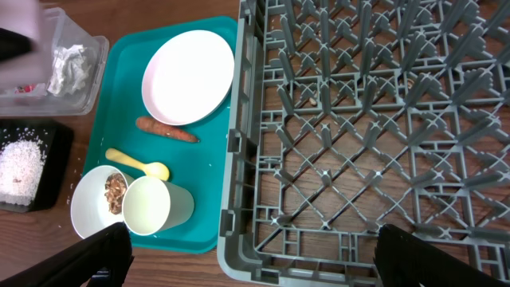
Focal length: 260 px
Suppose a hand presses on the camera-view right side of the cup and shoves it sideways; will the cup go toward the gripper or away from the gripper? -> away from the gripper
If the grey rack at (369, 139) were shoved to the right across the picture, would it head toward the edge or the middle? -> the edge
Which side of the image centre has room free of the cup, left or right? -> right
